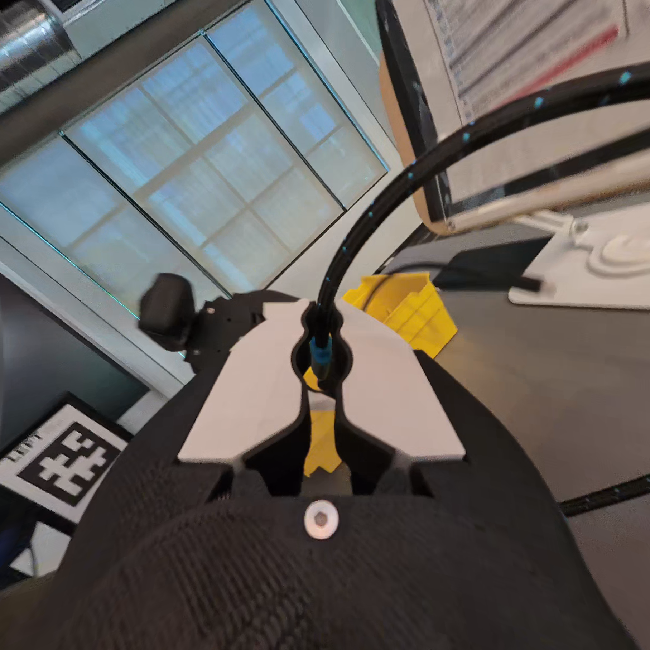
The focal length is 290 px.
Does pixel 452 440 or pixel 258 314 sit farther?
pixel 258 314

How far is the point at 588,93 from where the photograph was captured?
60 mm

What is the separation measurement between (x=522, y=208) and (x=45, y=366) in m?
1.66

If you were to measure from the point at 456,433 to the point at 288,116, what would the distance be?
358.6 centimetres

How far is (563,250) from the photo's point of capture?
379mm

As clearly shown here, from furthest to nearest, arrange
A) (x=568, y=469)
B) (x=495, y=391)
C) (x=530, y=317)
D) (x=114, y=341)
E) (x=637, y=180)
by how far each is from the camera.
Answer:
(x=114, y=341) → (x=530, y=317) → (x=495, y=391) → (x=568, y=469) → (x=637, y=180)

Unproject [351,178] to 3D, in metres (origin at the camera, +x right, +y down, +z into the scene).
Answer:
(0.299, -1.632, 3.163)

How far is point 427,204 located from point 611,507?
0.33 metres

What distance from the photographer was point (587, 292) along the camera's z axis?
0.31m

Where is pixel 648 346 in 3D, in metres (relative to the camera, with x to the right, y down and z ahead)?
(0.265, 0.017, 0.236)

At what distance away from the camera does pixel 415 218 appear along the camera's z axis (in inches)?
133.68

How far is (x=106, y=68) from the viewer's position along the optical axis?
2307 millimetres

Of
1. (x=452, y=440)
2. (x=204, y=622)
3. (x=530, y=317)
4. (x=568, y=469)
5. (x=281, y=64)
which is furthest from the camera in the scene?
(x=281, y=64)

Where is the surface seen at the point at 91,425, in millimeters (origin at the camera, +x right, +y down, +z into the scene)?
(-651, 278, 814)

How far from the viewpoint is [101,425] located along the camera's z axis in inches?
32.78

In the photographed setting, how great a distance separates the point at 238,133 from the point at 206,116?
1.012 ft

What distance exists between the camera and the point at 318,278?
3.10 m

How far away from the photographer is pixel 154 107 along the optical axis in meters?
2.53

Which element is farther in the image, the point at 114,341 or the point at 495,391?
the point at 114,341

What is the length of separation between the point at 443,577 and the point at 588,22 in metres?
0.31

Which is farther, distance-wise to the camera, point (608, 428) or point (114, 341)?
point (114, 341)

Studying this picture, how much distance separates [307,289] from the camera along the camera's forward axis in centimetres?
308.0

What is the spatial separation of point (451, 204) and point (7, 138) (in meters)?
3.39
